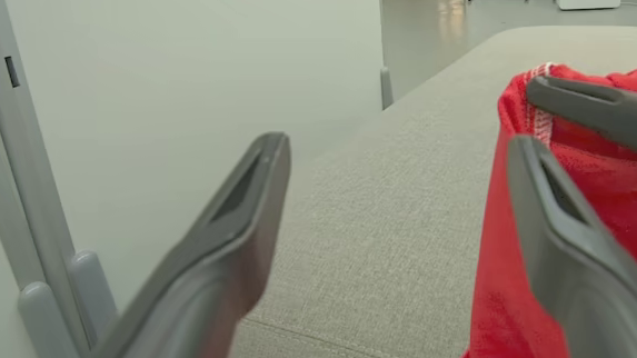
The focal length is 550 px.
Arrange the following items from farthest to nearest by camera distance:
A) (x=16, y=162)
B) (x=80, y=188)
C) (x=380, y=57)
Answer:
1. (x=380, y=57)
2. (x=80, y=188)
3. (x=16, y=162)

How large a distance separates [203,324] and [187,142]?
816 mm

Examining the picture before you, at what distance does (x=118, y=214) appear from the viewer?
30.59 inches

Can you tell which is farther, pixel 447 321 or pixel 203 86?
pixel 203 86

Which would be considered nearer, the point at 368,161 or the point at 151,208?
the point at 368,161

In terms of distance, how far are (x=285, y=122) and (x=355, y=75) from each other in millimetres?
301

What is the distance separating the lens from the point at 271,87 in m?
1.024

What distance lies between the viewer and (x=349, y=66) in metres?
1.270

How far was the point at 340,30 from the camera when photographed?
3.977ft

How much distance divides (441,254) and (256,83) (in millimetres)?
639

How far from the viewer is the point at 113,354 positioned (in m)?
0.067

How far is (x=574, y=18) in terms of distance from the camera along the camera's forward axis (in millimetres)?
3003

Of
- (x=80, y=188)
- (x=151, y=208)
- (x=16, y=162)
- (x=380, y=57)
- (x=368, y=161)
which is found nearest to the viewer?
(x=368, y=161)

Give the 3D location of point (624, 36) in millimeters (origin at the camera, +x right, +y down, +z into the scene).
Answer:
(598, -277, 983)

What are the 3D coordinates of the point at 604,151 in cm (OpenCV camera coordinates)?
(9.1, -0.8, 16.4)

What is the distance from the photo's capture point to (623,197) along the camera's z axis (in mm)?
162

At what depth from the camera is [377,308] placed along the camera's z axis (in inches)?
15.70

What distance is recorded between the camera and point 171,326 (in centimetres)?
6.8

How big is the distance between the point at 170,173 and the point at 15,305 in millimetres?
262

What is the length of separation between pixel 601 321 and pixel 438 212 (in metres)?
0.407

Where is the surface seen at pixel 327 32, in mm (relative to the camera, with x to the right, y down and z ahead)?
(21, -317, 1163)

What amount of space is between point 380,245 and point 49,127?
44.5 centimetres
